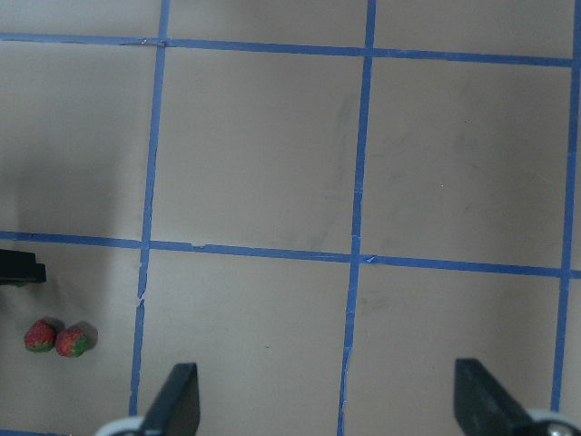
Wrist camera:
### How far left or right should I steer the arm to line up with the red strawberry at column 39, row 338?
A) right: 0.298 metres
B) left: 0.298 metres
B

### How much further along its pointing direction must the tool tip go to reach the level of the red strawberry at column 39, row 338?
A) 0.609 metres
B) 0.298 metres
B

